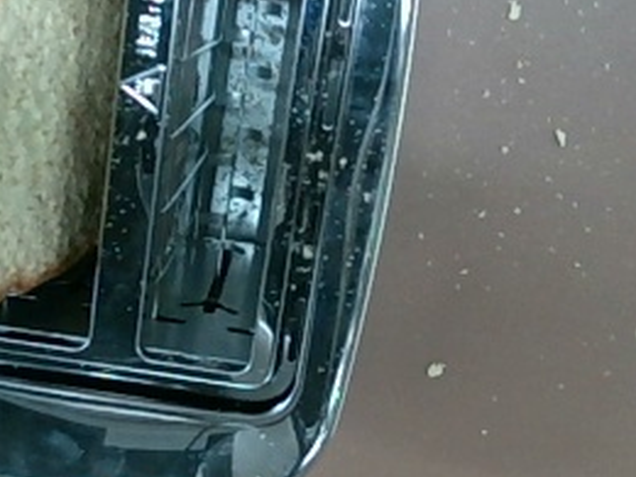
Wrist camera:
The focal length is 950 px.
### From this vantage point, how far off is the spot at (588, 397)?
50.2 cm

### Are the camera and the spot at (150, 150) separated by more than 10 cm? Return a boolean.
True

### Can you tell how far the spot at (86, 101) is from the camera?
29.5 cm

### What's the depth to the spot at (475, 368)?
49.8 cm

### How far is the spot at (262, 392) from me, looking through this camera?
30.4 cm

